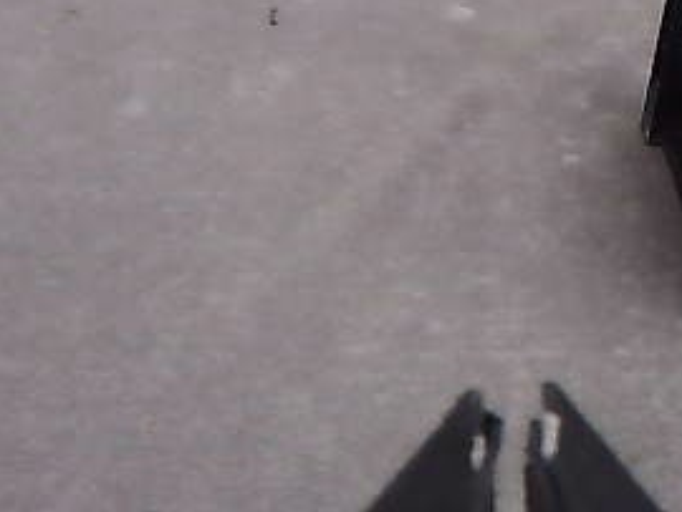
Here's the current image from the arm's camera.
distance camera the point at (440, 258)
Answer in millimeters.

Roughly 339 mm

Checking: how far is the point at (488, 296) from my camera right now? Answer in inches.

Roughly 12.8 in

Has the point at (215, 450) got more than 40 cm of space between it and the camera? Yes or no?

No

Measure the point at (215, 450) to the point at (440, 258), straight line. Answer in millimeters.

Roughly 93 mm

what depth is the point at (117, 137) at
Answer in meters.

Roughly 0.390 m

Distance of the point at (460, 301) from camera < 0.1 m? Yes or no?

No

